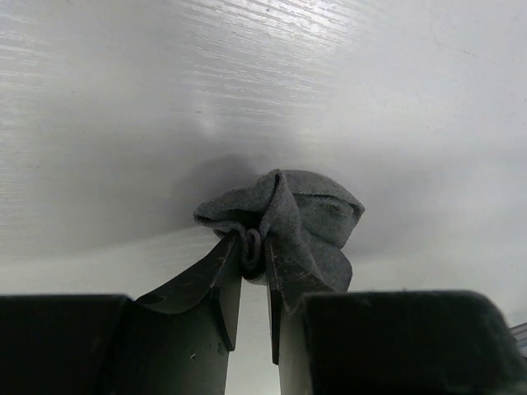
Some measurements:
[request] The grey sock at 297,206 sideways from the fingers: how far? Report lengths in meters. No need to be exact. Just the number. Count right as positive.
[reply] 0.02
